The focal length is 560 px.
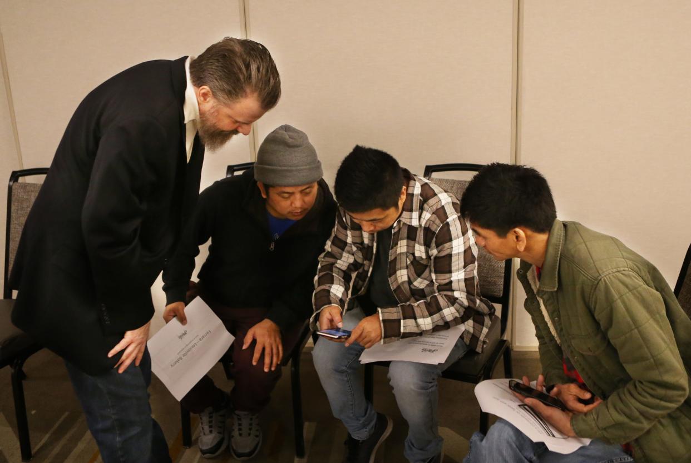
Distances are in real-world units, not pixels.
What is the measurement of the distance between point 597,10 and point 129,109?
1.87 meters

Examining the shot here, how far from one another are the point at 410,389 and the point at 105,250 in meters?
0.97

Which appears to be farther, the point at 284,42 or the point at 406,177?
the point at 284,42

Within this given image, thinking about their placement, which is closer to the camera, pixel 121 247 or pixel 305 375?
pixel 121 247

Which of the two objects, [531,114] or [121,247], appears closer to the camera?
[121,247]

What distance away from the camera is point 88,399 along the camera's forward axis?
59.0 inches

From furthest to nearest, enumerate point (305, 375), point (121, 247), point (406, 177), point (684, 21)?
point (305, 375), point (684, 21), point (406, 177), point (121, 247)

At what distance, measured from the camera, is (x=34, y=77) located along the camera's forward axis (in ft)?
8.72

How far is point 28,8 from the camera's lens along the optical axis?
258 cm

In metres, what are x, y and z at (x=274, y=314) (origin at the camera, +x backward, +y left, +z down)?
(-2.00, 0.26, 0.30)

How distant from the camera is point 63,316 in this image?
4.46 feet

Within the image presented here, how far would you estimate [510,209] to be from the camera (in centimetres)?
130

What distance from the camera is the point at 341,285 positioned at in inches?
74.7

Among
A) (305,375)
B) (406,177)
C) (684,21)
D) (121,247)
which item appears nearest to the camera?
(121,247)

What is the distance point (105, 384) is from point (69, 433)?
988 mm

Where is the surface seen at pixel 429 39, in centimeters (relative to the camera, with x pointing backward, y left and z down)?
(-234, -35, -81)

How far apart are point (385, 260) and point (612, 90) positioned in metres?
1.24

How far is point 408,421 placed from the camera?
5.79ft

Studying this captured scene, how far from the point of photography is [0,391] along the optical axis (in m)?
2.56

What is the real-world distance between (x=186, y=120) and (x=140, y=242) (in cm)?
32

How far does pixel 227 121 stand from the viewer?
139cm

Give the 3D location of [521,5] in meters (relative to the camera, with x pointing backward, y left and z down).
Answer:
(-2.25, -0.71, -0.91)

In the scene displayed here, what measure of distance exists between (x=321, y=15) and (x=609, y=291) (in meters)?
1.72
